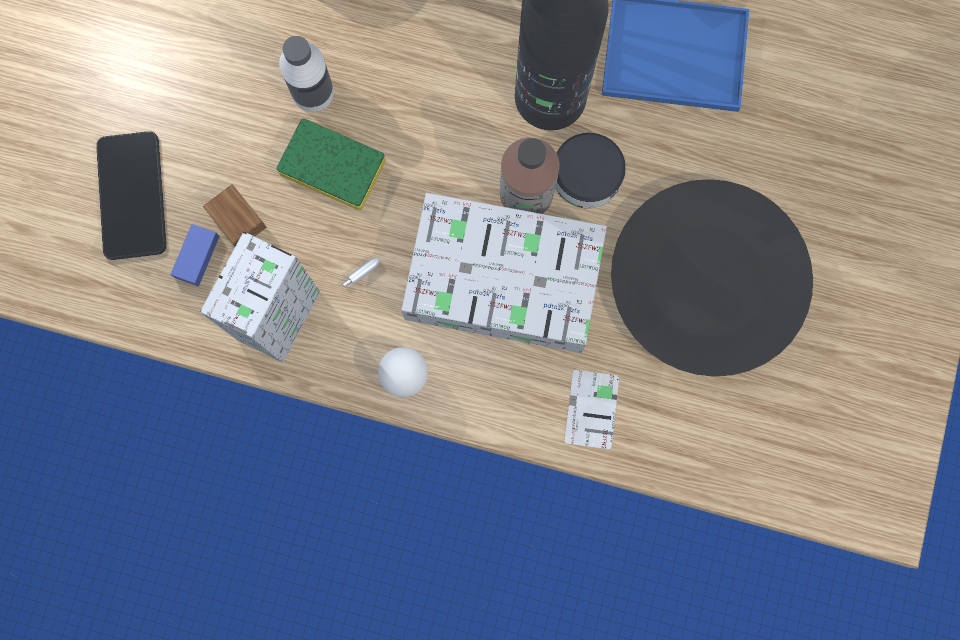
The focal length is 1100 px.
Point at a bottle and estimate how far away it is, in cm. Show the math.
Location: (306, 74)
Endpoints: (285, 81), (325, 66)
Size in pixels = √((325 - 285)² + (81 - 66)²) = 43 px
Real size ≈ 4.9 cm
Distance from the camera = focal length × real size / size in pixels = 1100 × 4.9 / 43 = 125.3 cm
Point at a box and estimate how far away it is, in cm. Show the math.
Location: (504, 272)
Endpoints: (413, 255), (595, 289)
Size in pixels = √((595 - 413)² + (289 - 255)²) = 185 px
Real size ≈ 20.8 cm
Distance from the camera = focal length × real size / size in pixels = 1100 × 20.8 / 185 = 123.7 cm
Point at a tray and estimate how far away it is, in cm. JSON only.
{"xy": [676, 53], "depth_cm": 134.0}
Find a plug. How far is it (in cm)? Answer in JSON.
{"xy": [362, 271], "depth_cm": 128.1}
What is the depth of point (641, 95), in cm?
132.0
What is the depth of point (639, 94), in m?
1.320
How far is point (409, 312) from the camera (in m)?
1.227
